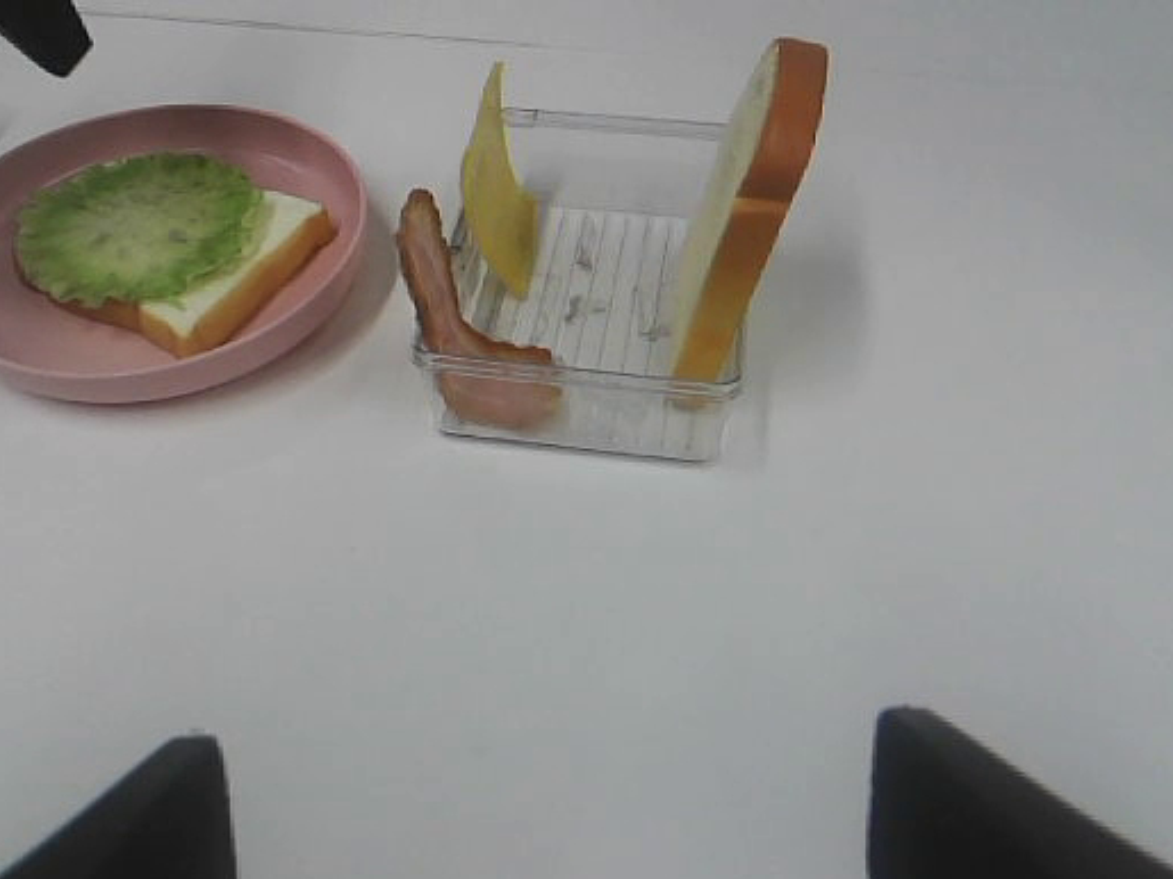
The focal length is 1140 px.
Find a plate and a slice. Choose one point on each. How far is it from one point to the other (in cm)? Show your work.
Plate: pixel (48, 351), depth: about 51.5 cm
Slice: pixel (768, 142), depth: about 41.1 cm
Difference in the image plane: about 30.8 cm
Depth difference = 51.5 - 41.1 = 10.4 cm
Straight-line distance = sqrt(difference in the image plane^2 + depth difference^2) = sqrt(30.8^2 + 10.4^2) = 32.5 cm
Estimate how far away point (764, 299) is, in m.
0.55
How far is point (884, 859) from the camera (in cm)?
11.7
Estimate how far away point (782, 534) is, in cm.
45.3
